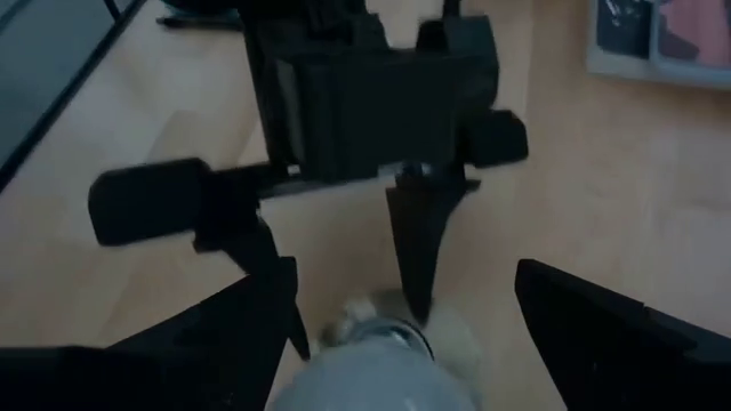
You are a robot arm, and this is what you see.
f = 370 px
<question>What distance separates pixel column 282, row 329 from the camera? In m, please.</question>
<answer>0.095 meters or so.</answer>
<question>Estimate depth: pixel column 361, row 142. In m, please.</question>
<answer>About 0.113 meters from the camera.</answer>
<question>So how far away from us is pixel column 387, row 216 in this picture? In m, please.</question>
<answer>The camera is 0.264 meters from pixel column 387, row 216.</answer>
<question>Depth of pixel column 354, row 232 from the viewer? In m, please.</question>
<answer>I'd say 0.261 meters.</answer>
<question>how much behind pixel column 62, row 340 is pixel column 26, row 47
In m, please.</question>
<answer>Roughly 1.166 meters.</answer>
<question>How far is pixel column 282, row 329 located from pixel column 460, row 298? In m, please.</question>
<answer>About 0.159 meters apart.</answer>
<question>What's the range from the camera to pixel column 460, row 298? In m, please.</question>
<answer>It's roughly 0.231 meters from the lens.</answer>
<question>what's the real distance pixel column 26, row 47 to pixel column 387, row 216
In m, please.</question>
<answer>Estimated: 1.848 meters.</answer>
